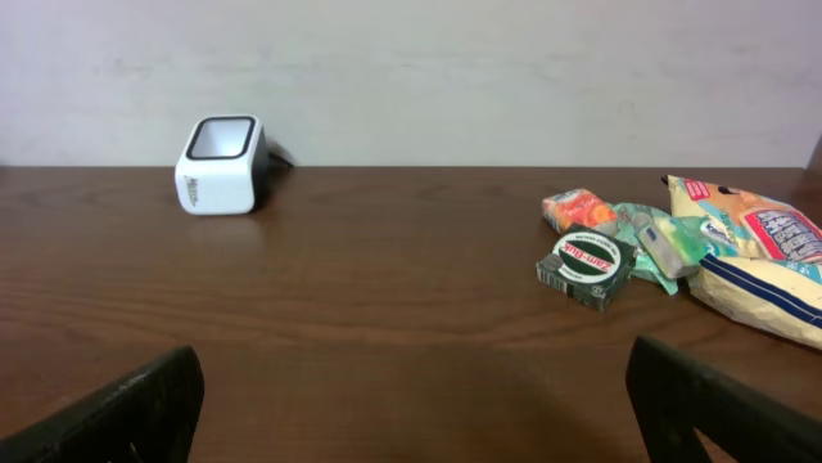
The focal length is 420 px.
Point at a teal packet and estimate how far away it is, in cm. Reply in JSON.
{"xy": [646, 270], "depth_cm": 38.1}
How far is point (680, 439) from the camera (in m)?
0.081
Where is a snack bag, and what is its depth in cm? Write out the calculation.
Location: (574, 206)
Edges: (542, 210), (614, 212)
Span in pixels = √((614 − 542)² + (212 − 210)²) = 72 px
True span ≈ 7.3 cm
Depth = focal length × true span ÷ span in pixels = 420 × 7.3 ÷ 72 = 42.6 cm
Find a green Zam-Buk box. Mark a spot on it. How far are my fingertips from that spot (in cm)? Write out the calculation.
Where the fingertips would meet: pixel (406, 382), depth ≈ 9.5 cm
Green Zam-Buk box: pixel (586, 268), depth ≈ 35.7 cm
Forward = object depth − fingertip depth = 35.7 − 9.5 = 26.2 cm
Right of the fingertips ≈ 15.4 cm
Down from the fingertips ≈ -0.2 cm
Straight-line distance = √(forward² + right² + down²) = √(26.2² + 15.4² + (-0.2)²) = 30.4 cm
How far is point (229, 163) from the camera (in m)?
0.476
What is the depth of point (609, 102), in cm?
57.1
